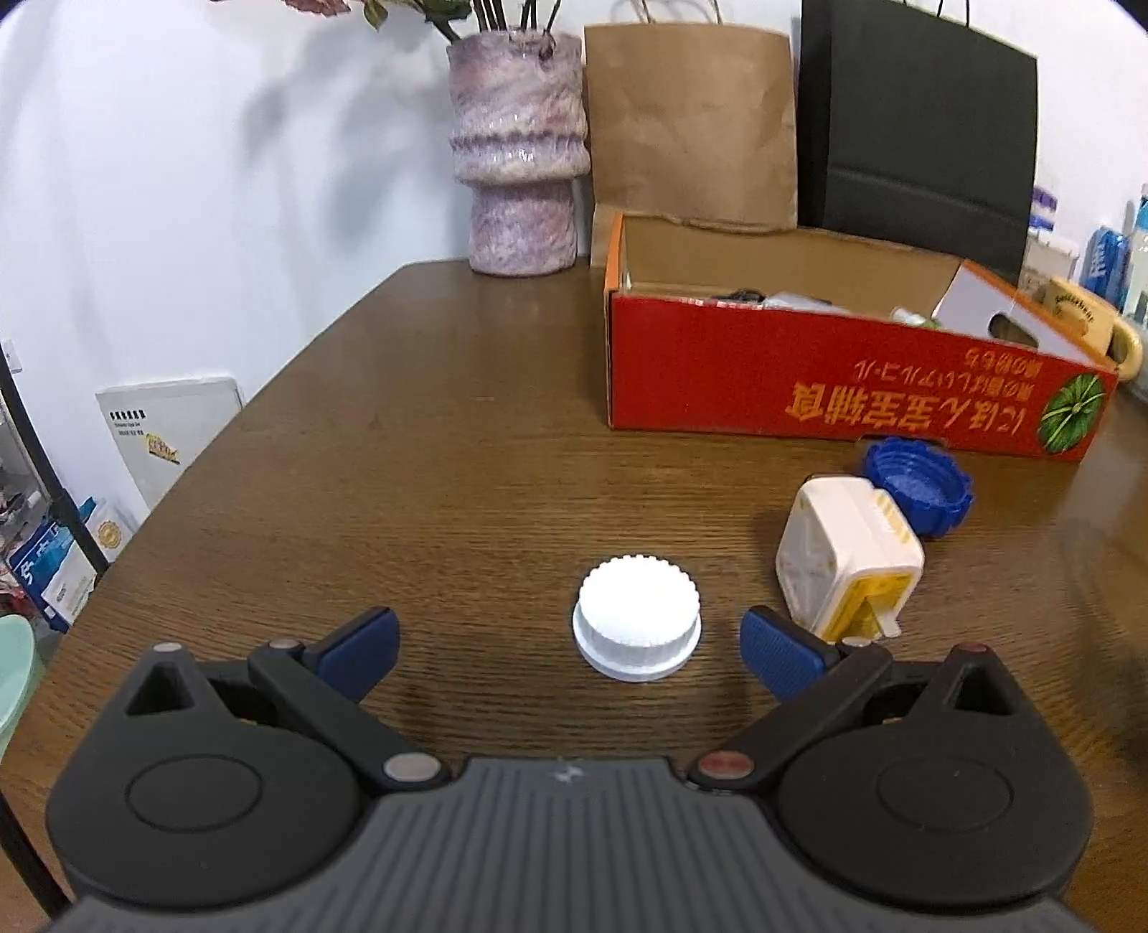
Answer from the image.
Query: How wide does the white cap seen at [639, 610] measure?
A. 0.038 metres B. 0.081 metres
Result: A
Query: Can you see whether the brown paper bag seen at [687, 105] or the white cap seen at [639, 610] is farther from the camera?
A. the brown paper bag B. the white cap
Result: A
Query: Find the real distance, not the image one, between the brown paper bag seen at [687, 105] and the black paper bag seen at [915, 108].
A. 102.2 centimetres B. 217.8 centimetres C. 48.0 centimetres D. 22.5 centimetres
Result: D
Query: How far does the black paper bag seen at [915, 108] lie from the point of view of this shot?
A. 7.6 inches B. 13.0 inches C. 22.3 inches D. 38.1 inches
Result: B
